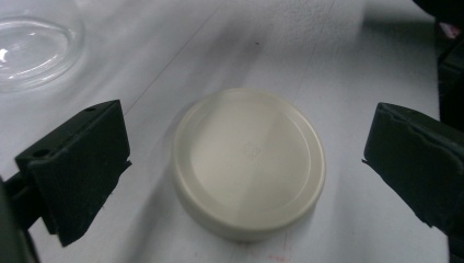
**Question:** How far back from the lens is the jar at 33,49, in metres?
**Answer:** Its depth is about 0.161 metres.

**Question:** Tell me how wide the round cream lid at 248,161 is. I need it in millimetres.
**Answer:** Probably around 82 millimetres.

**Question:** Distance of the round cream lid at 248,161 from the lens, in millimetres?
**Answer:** Maybe 122 millimetres.

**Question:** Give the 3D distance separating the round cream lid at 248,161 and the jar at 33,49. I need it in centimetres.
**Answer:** roughly 16.6 centimetres

